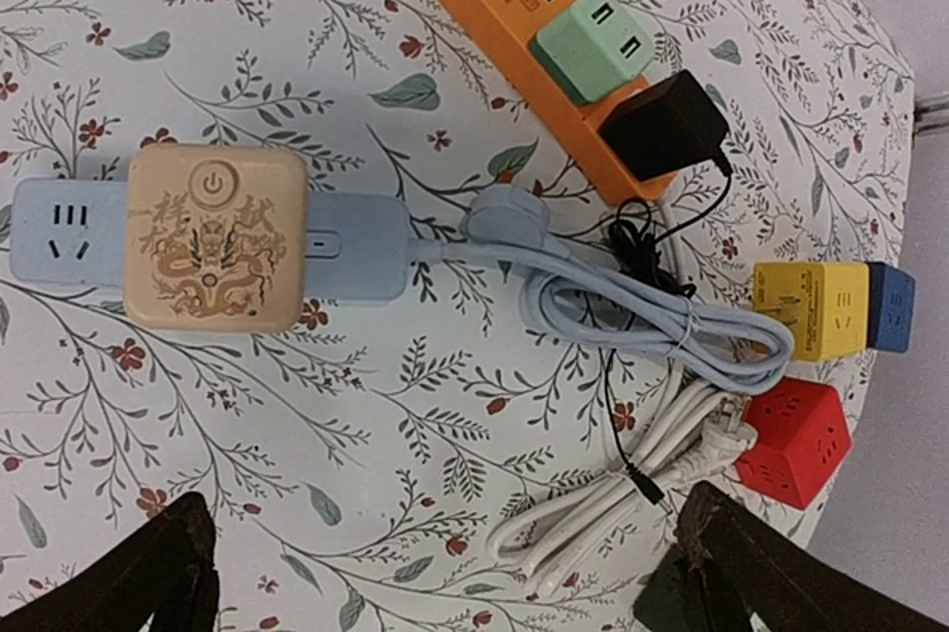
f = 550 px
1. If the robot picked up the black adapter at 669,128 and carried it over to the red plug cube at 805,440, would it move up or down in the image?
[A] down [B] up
A
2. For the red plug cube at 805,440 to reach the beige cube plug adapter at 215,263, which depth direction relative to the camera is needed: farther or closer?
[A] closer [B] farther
A
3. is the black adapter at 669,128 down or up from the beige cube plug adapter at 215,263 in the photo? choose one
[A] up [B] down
A
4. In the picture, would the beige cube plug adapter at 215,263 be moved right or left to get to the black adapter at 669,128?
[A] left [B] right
B
